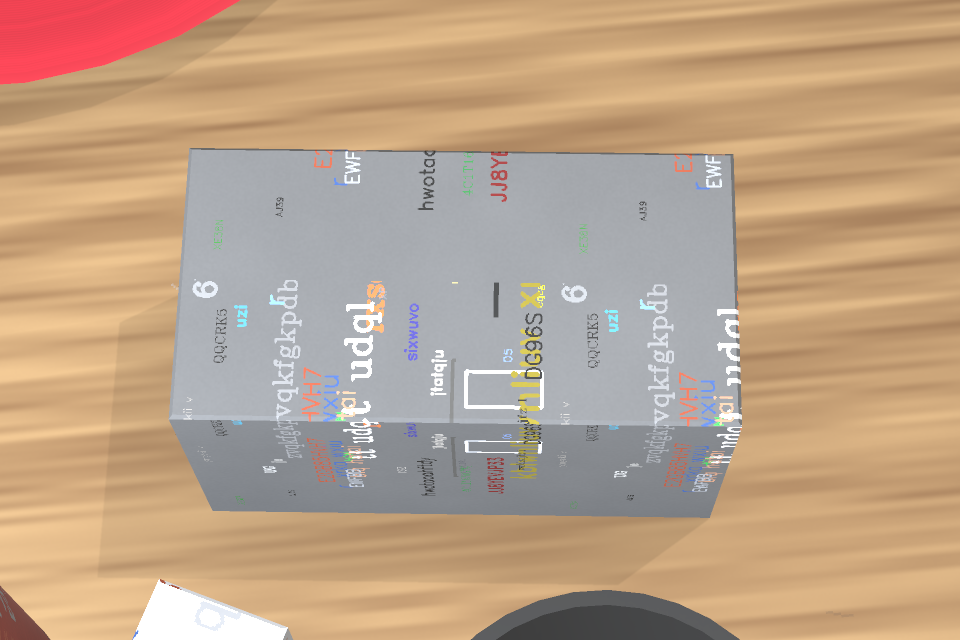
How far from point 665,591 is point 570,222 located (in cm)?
10.1

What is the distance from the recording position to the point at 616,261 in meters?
0.443

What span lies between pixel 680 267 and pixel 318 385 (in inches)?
3.25

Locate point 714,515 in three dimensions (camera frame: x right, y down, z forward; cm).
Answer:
(5.7, 4.8, 49.7)

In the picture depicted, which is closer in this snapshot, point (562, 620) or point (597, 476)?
point (562, 620)

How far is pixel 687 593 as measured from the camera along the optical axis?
0.490m

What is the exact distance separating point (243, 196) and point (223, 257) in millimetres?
15

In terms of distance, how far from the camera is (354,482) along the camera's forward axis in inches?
18.61

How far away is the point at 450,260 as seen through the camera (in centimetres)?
44.3

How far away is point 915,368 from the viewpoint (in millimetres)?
510

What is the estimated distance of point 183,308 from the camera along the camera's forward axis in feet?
1.442

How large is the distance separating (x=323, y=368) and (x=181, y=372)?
0.030 m

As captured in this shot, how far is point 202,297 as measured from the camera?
440 millimetres

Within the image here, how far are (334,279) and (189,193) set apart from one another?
0.039 m

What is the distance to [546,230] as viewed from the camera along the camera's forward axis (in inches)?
17.54

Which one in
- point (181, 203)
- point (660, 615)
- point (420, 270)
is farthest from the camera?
point (181, 203)

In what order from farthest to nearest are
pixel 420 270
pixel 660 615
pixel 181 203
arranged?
pixel 181 203
pixel 420 270
pixel 660 615

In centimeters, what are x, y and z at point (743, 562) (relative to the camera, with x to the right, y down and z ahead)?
(6.4, 5.9, 49.3)

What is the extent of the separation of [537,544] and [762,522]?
55 millimetres

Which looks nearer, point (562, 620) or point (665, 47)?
point (562, 620)

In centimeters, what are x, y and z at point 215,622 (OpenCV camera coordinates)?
(-5.6, 6.4, 43.2)

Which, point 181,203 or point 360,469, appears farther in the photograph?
point 181,203

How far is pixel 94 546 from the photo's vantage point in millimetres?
495
